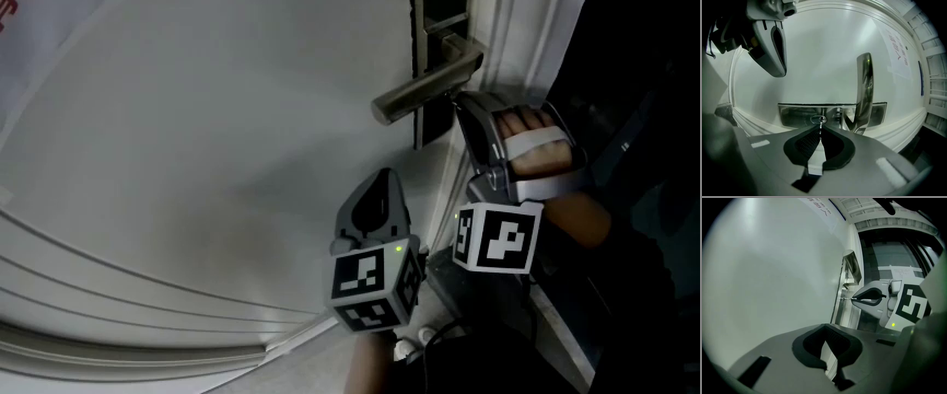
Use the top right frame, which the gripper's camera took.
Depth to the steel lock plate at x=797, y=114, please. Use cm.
13.5
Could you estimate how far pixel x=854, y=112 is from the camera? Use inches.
4.8
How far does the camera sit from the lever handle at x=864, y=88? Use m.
0.070
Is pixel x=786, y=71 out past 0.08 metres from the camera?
Yes.
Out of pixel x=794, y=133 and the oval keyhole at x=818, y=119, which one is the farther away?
oval keyhole at x=818, y=119
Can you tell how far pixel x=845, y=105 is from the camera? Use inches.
5.2
